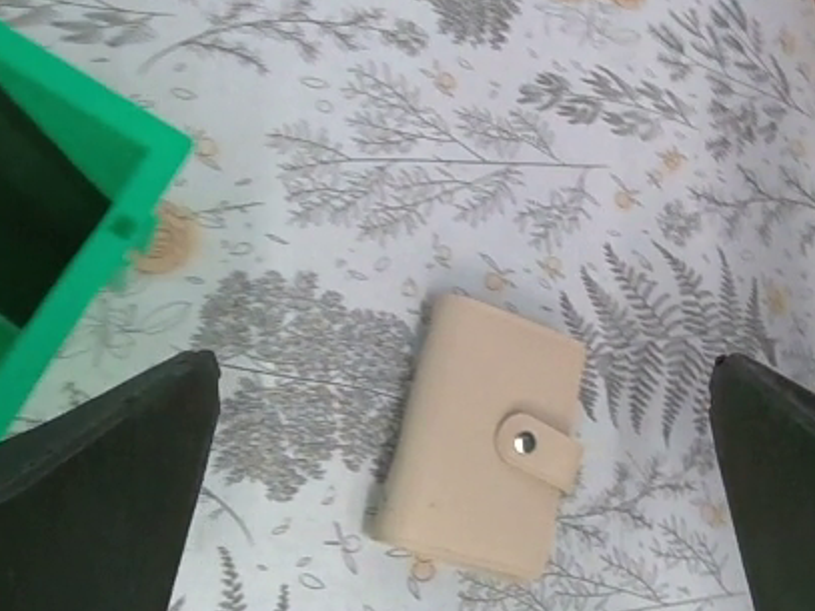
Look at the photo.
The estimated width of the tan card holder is 7.8 cm.
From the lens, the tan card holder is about 35.3 cm away.
